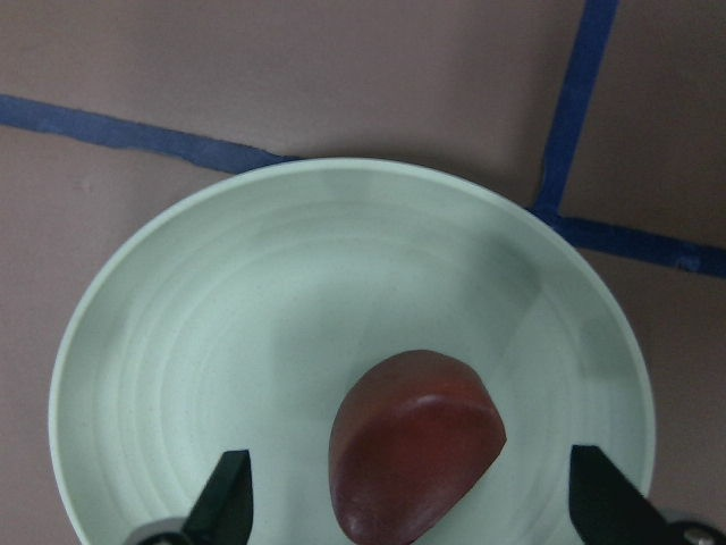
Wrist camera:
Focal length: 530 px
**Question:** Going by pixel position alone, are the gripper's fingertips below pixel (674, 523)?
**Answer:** No.

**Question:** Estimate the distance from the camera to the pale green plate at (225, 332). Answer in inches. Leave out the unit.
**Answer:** 7.3

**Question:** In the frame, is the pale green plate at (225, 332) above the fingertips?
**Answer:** Yes.

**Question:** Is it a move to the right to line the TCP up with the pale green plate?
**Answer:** No.

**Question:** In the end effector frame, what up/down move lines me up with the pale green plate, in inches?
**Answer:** up: 1.4

